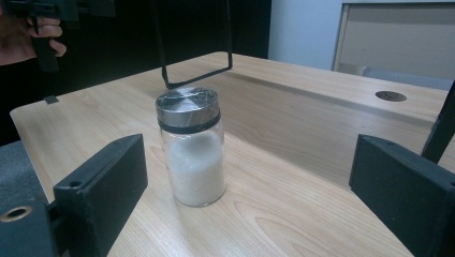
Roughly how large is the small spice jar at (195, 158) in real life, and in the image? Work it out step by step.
True size ≈ 12.5 cm
Edges: (184, 88), (203, 205)
Size in pixels = √((203 - 184)² + (205 - 88)²) = 119 px
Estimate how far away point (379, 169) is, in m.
0.08
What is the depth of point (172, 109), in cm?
20.2
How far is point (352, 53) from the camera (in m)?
1.54
